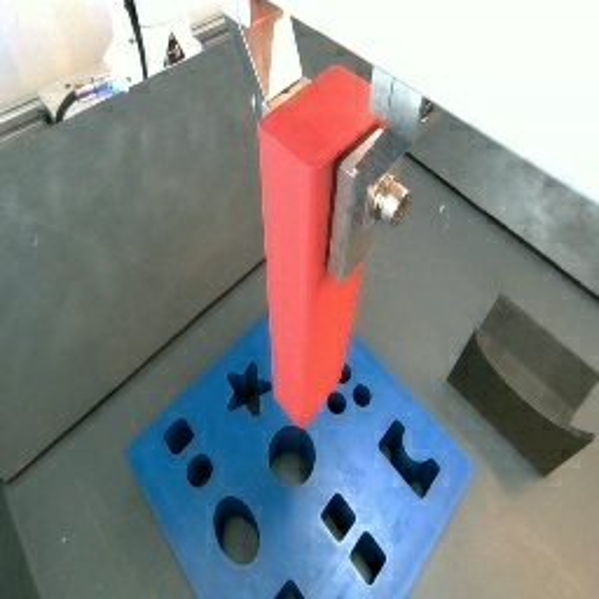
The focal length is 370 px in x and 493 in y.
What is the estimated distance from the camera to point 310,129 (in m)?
0.119

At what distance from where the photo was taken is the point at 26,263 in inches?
13.68

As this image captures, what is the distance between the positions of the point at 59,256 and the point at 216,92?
0.229 meters

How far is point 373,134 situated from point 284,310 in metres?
0.073

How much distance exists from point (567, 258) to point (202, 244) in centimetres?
50.1

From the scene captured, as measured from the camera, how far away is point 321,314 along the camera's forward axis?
16.7cm

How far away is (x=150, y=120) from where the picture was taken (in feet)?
1.354

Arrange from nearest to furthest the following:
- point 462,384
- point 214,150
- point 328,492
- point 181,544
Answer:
point 181,544
point 328,492
point 462,384
point 214,150

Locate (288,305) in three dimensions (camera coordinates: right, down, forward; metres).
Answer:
(-0.002, 0.001, 0.165)

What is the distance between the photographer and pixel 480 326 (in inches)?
17.85

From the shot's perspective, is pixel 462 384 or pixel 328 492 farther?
pixel 462 384

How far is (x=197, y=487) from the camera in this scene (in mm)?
315

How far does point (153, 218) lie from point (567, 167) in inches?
16.29

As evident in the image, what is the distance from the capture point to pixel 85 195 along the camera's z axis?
37.6 cm

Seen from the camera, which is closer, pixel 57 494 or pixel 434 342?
pixel 57 494

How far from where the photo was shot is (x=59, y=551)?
1.095 feet

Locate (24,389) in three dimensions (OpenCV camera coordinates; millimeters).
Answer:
(-261, 64, 353)
